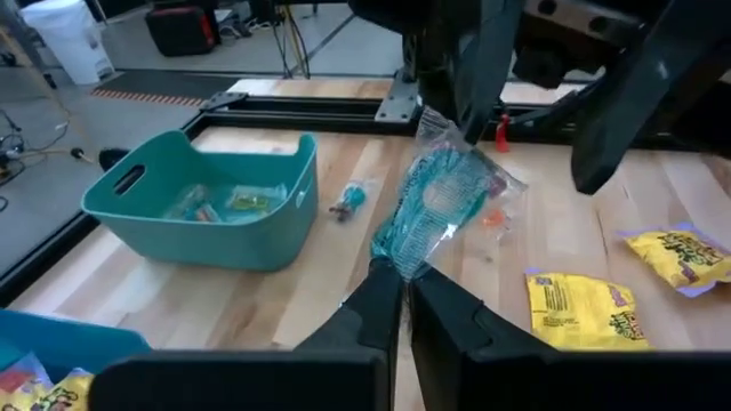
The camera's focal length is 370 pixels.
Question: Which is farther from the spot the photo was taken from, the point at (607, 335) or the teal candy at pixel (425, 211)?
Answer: the point at (607, 335)

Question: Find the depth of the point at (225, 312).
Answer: 12.7 inches

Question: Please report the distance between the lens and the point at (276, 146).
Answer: 20.6 inches

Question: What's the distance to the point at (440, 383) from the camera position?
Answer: 2.8 inches

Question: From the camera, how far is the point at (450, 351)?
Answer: 2.5 inches

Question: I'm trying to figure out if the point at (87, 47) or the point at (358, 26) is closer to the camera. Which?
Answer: the point at (87, 47)

